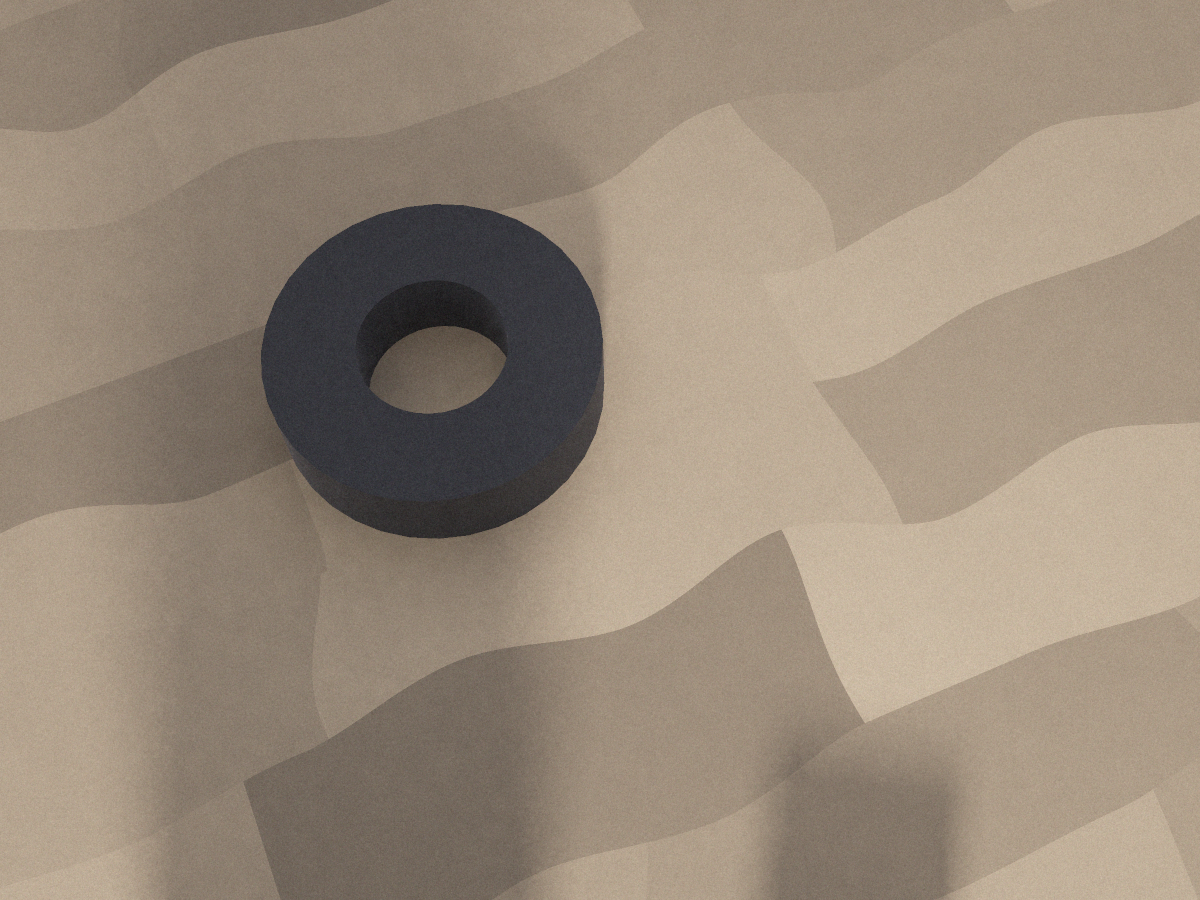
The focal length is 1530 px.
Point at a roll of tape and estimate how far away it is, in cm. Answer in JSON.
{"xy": [405, 296], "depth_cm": 32.8}
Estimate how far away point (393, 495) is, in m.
0.303
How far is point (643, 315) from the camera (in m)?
0.343
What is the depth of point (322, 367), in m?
0.316
